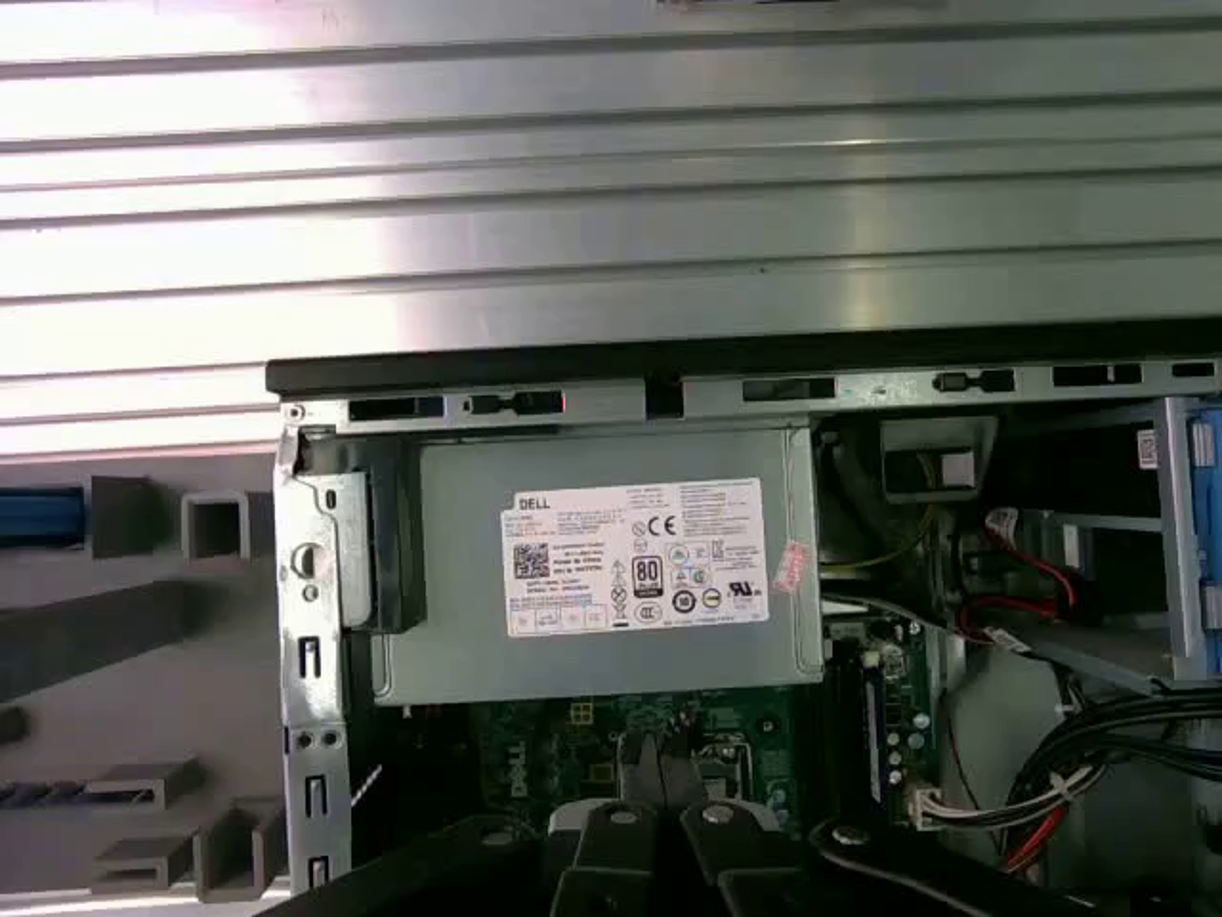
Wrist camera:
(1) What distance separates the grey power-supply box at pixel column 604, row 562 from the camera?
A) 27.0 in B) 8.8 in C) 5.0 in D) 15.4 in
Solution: B
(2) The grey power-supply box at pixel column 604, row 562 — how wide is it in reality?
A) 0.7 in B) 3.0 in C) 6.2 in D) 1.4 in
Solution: B
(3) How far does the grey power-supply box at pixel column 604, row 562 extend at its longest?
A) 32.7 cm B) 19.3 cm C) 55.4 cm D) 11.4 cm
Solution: D
